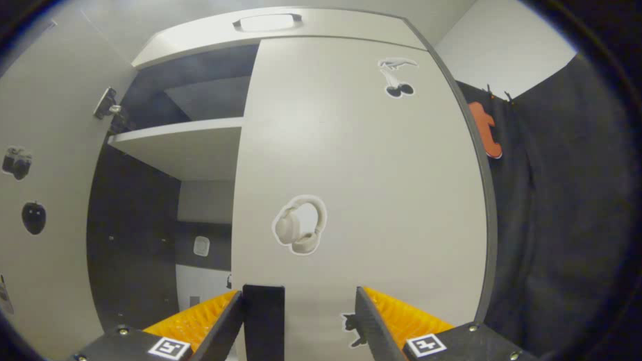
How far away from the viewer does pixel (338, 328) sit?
roughly 0.149 m
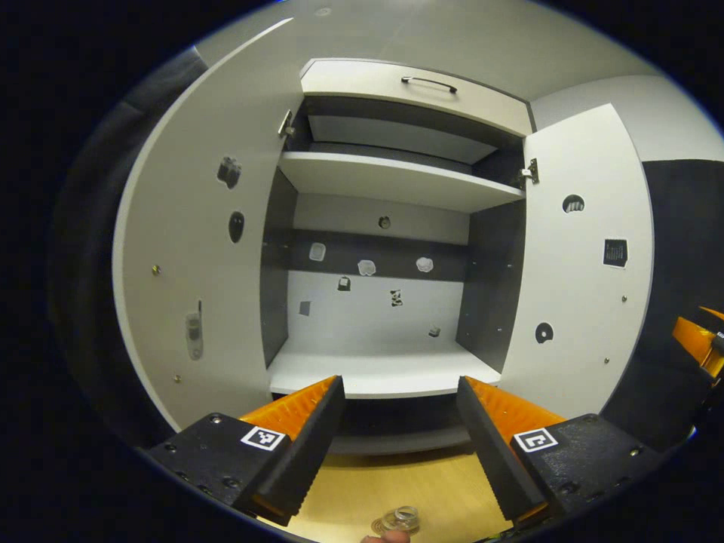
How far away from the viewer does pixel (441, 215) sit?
roughly 0.609 m
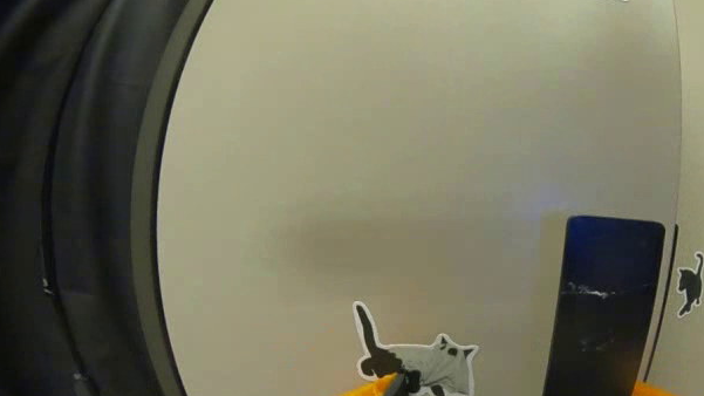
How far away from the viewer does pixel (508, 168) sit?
roughly 0.114 m
